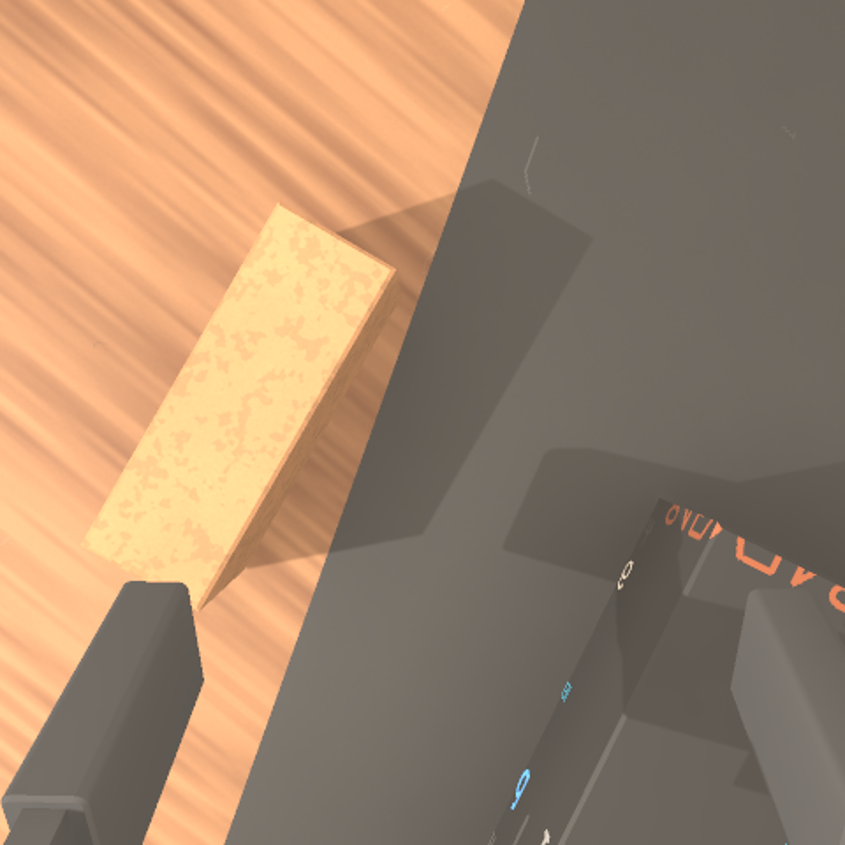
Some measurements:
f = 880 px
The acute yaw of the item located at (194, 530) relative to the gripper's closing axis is 60°.
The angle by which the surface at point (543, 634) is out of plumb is 90°.
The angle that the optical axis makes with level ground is 89°.
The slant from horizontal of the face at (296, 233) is 0°.
